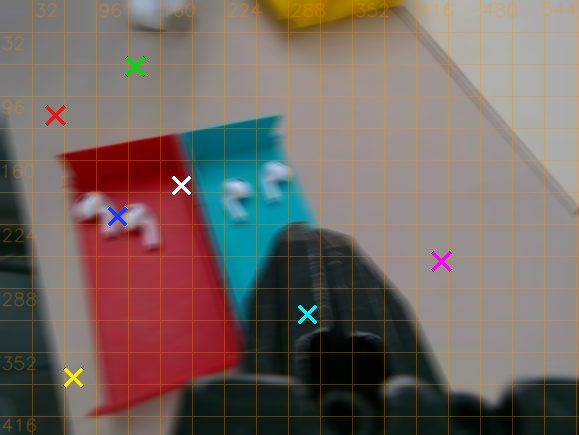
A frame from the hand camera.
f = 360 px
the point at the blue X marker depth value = 23 centimetres
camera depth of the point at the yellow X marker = 19 centimetres
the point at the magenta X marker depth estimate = 25 centimetres
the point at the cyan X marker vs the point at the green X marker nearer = The point at the cyan X marker
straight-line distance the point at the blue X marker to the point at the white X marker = 5 centimetres
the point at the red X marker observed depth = 27 centimetres
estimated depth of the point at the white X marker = 25 centimetres
